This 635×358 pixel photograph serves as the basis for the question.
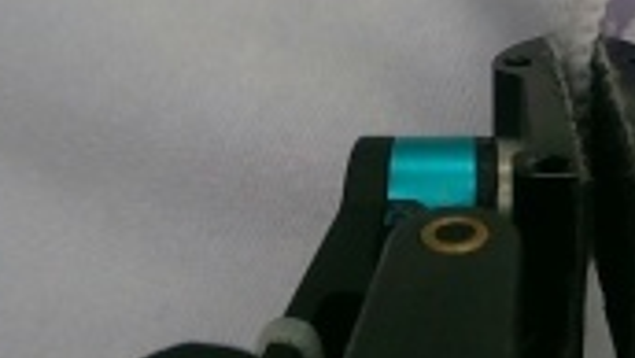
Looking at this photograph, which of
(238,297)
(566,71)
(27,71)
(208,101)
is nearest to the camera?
(566,71)

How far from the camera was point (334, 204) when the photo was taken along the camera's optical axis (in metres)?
0.138

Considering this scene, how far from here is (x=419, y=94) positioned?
131mm

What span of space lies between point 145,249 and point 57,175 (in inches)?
1.09

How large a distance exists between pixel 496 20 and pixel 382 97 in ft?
0.084

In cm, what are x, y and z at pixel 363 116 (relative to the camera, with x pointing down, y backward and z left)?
(-1.1, -13.8, -0.8)

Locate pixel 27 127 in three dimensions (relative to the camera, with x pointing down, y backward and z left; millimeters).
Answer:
(-11, -176, 57)

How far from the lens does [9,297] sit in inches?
6.21

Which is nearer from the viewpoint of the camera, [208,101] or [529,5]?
[529,5]

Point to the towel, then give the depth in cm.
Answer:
[79, 5], 19.0 cm

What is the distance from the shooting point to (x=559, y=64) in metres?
0.096

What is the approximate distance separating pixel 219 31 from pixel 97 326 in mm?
61

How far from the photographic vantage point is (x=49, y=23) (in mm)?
190

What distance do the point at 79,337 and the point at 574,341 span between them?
0.096 m

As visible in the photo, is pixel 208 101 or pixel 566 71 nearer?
pixel 566 71

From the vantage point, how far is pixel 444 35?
128 millimetres

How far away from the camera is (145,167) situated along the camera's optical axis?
0.530ft

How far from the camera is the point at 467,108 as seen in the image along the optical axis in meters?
0.124
